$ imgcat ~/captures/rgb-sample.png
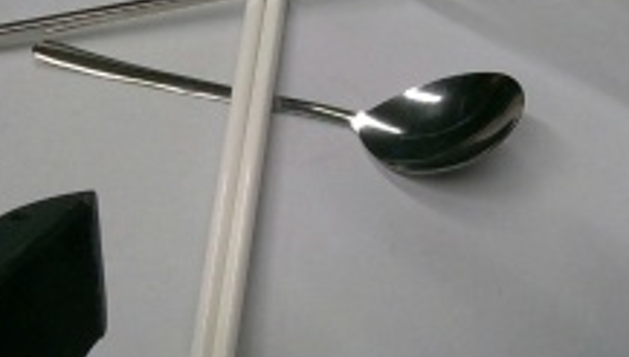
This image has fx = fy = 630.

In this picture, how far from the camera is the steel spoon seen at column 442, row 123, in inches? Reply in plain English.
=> About 6.6 inches.
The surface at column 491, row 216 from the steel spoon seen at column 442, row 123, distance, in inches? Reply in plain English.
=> Around 1.1 inches, point to point.
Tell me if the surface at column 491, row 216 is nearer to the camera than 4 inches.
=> No
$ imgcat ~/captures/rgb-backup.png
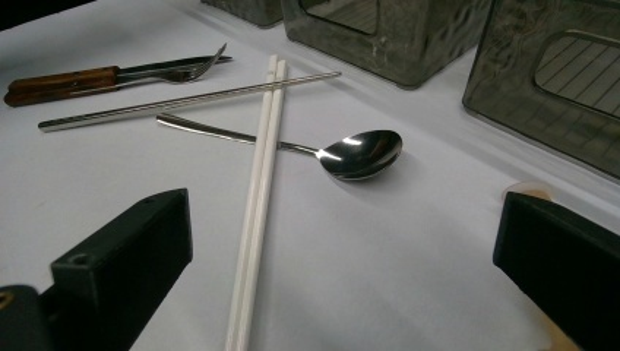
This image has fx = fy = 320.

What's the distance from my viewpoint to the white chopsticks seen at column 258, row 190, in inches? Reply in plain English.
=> 7.3 inches from the camera.
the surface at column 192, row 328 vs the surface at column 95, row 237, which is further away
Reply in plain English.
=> The surface at column 192, row 328, by depth.
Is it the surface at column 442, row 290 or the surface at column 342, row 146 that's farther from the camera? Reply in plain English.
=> That's the surface at column 342, row 146.
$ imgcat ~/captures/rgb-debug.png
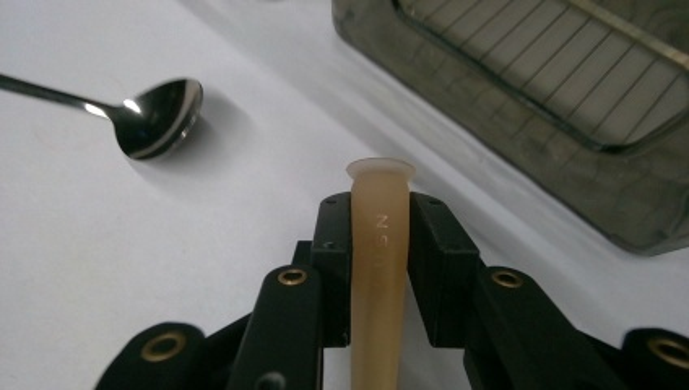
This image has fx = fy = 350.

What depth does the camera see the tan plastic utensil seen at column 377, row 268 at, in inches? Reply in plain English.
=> Depth: 3.2 inches.
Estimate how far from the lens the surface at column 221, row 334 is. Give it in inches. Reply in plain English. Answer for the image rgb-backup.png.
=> I'd say 5.3 inches.
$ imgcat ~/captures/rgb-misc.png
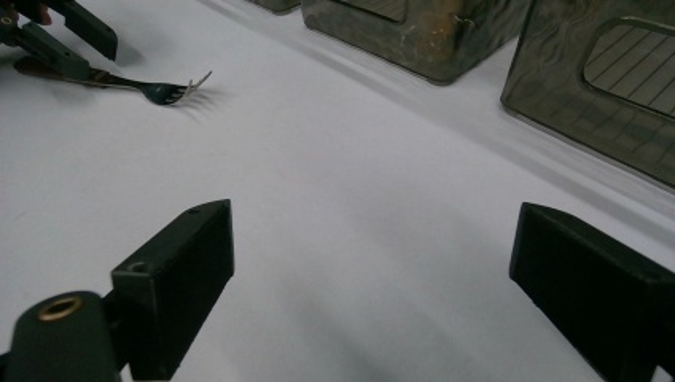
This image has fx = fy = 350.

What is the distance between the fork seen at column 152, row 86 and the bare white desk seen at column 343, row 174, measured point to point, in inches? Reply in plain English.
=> Estimated: 6.6 inches.
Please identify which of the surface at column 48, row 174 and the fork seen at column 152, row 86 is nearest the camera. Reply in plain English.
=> That would be the surface at column 48, row 174.
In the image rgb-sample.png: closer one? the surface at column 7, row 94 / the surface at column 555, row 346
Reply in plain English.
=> That's the surface at column 555, row 346.
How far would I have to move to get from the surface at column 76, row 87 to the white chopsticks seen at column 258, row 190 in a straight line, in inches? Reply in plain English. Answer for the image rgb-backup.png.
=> It's about 8.7 inches.
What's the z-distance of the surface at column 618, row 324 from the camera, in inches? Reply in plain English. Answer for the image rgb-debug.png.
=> 4.2 inches from the camera.
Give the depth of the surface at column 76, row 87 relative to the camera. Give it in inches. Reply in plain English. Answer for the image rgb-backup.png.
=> 11.1 inches from the camera.
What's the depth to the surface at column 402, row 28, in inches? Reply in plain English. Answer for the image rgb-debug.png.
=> Around 4.7 inches.
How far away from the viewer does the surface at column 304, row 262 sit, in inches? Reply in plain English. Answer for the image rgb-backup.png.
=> I'd say 6.0 inches.
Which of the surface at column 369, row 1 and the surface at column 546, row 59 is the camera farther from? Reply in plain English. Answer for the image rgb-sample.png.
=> Probably the surface at column 369, row 1.
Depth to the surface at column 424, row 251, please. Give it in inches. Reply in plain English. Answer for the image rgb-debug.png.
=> Looks like 3.1 inches.
